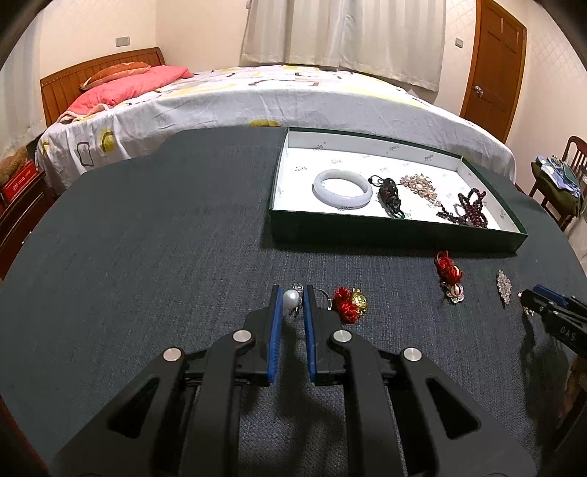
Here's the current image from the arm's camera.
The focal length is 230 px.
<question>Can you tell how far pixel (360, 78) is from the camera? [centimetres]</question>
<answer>104.9 centimetres.</answer>
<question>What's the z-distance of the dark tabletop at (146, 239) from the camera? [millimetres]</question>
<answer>The camera is 193 millimetres from the dark tabletop at (146, 239).</answer>
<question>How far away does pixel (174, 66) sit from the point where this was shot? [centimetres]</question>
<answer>About 103.6 centimetres.</answer>
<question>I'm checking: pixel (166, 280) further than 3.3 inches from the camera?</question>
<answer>yes</answer>
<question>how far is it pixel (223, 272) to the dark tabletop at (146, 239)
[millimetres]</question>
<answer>I'd say 98 millimetres.</answer>
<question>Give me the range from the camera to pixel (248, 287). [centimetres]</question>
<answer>About 16.4 centimetres from the camera.</answer>
